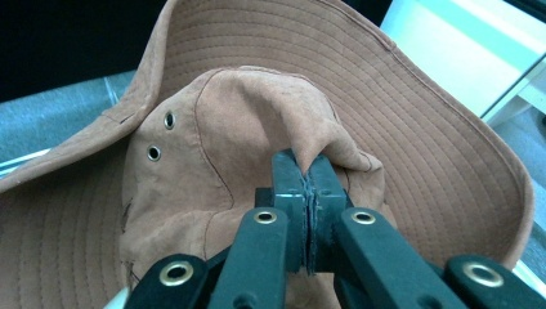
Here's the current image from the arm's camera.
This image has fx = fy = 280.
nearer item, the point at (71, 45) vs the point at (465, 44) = the point at (71, 45)
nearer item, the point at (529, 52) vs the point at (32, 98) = the point at (529, 52)
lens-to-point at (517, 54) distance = 108 cm
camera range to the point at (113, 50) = 115 cm
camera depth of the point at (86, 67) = 115 cm
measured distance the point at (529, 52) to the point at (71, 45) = 173 cm
